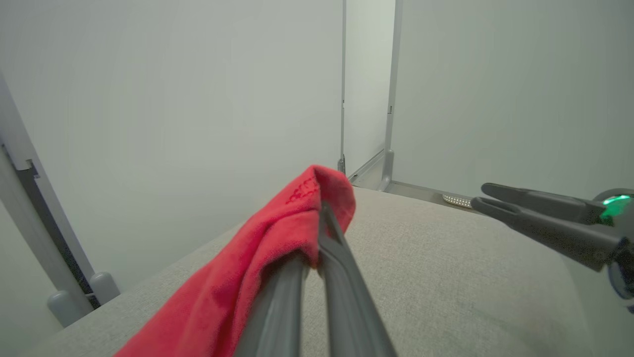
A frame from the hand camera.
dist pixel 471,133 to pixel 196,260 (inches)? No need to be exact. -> 37
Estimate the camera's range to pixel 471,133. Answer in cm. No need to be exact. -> 85
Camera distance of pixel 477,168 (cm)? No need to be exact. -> 88
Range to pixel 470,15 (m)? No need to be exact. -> 0.73
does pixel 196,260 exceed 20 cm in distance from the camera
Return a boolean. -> True
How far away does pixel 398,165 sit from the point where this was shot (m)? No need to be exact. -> 1.03
